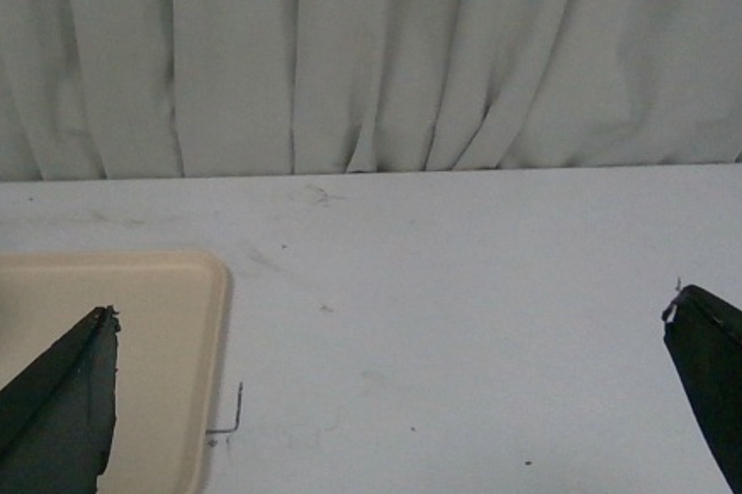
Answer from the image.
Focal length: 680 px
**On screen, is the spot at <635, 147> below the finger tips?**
No.

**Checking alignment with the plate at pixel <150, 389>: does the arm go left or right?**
Left.

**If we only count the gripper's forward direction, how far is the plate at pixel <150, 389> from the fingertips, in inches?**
8.3 inches.

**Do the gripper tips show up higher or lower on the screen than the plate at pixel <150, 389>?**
Higher.

